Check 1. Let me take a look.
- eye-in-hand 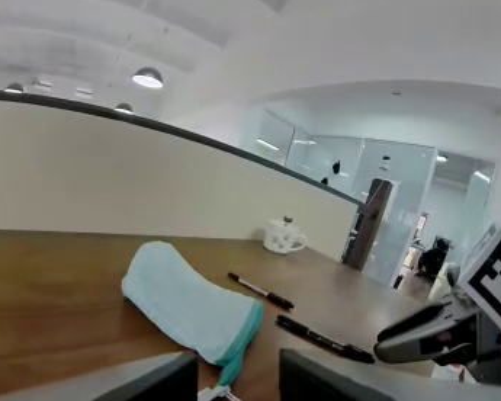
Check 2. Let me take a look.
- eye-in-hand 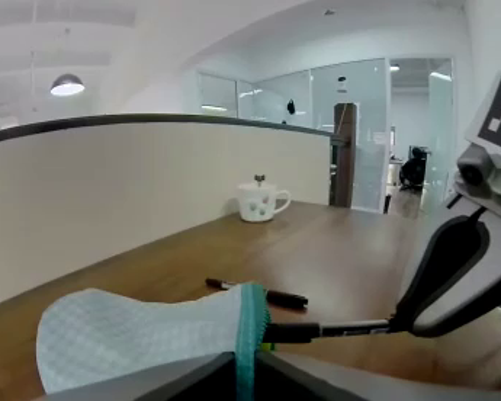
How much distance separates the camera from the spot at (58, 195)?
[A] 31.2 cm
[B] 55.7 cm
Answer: A
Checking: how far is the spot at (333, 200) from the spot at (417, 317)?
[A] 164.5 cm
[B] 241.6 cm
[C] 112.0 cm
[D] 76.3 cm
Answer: A
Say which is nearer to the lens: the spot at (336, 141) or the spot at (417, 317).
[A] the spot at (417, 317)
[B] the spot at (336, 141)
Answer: A
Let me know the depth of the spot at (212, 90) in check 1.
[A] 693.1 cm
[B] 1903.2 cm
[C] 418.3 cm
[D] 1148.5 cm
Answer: C
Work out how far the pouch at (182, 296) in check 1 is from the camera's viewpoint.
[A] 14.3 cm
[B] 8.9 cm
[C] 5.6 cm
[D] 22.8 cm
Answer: D
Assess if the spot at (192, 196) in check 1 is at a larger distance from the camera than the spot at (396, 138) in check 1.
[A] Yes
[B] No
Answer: B
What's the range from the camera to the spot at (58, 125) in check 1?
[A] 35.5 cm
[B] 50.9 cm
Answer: A
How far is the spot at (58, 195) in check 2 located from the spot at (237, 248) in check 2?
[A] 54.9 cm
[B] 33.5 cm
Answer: B
